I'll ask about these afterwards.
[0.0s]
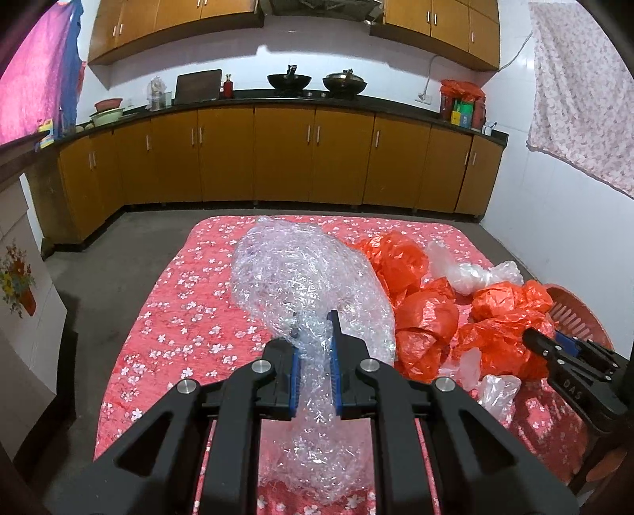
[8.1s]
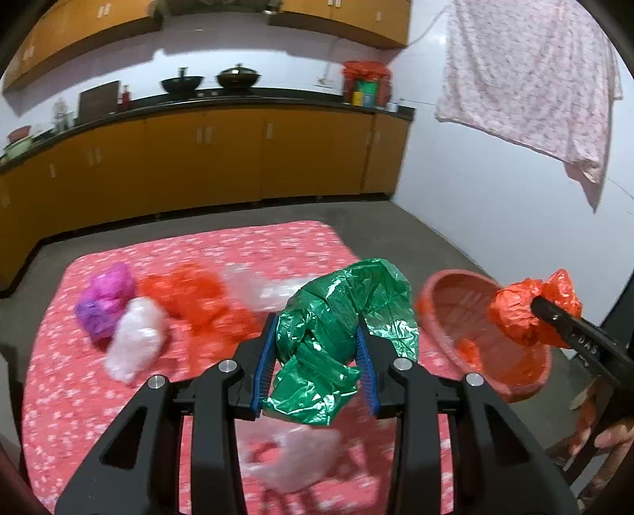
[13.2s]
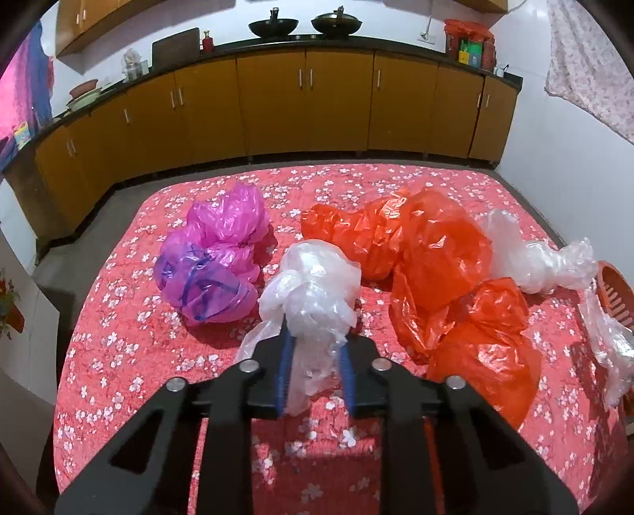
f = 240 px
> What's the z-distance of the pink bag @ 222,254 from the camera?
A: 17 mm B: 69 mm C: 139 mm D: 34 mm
C: 139 mm
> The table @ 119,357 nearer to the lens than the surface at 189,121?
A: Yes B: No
A: Yes
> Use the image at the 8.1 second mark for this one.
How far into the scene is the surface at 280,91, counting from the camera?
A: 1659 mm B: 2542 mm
A: 1659 mm
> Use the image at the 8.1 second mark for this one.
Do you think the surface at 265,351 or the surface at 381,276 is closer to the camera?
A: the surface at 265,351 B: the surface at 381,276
A: the surface at 265,351
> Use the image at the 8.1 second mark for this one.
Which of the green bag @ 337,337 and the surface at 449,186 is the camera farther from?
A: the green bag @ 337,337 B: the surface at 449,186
B: the surface at 449,186
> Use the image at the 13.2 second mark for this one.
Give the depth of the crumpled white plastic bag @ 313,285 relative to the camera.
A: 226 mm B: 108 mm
B: 108 mm
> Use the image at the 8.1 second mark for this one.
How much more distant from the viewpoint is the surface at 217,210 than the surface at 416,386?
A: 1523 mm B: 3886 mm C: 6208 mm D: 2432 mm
A: 1523 mm
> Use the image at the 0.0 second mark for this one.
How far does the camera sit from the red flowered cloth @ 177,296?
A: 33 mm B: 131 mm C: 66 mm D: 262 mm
D: 262 mm
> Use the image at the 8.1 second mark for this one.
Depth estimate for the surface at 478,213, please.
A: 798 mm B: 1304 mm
B: 1304 mm
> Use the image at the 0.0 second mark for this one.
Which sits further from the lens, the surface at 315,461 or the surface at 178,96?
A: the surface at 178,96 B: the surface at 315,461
A: the surface at 178,96
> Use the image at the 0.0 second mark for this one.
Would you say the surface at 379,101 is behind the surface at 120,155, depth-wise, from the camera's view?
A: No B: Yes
B: Yes
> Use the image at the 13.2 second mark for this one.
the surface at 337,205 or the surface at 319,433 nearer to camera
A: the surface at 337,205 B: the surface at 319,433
B: the surface at 319,433
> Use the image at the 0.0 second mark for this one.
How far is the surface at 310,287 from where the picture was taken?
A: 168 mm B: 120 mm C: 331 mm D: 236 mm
B: 120 mm
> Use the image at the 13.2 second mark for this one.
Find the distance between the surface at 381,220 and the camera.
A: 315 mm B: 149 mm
B: 149 mm
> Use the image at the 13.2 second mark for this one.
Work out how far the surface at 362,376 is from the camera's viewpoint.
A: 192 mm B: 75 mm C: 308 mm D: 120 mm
B: 75 mm
